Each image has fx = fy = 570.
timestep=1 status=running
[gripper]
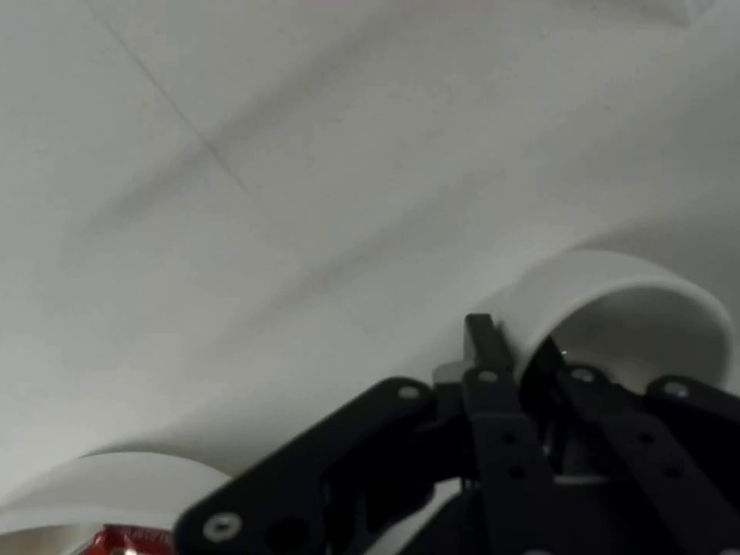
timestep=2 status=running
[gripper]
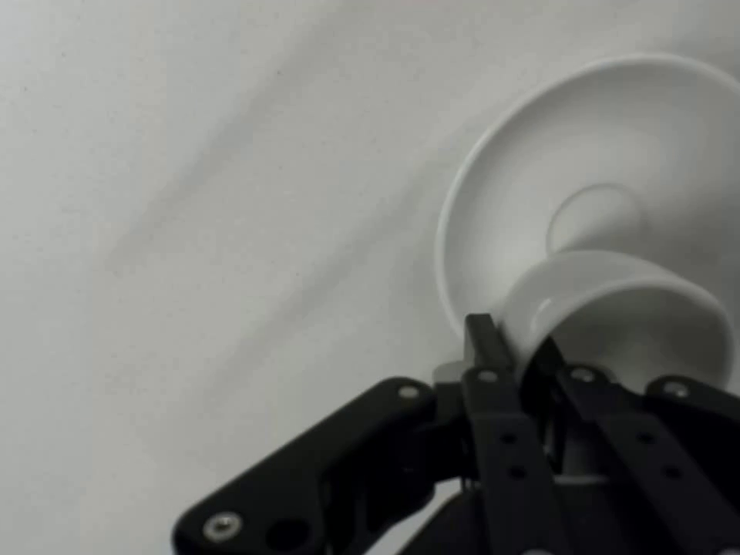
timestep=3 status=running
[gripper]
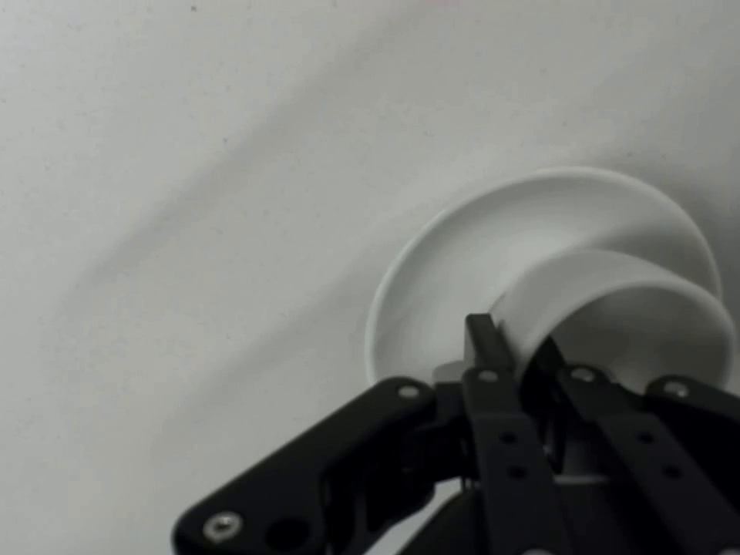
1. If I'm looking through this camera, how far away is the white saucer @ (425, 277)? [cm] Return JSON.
{"result_cm": 18.8}
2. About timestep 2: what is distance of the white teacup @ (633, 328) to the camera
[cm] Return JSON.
{"result_cm": 17.8}
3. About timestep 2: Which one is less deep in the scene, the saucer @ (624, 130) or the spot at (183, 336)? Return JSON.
{"result": "saucer @ (624, 130)"}
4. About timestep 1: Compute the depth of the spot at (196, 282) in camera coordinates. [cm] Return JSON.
{"result_cm": 19.7}
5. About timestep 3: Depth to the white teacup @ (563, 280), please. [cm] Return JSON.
{"result_cm": 15.7}
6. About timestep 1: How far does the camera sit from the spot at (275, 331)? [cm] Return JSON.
{"result_cm": 20.9}
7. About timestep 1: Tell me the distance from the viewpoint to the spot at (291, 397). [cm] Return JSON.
{"result_cm": 22.6}
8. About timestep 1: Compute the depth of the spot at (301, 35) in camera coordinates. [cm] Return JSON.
{"result_cm": 16.0}
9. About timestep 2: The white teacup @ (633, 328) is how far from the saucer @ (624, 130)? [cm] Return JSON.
{"result_cm": 6.5}
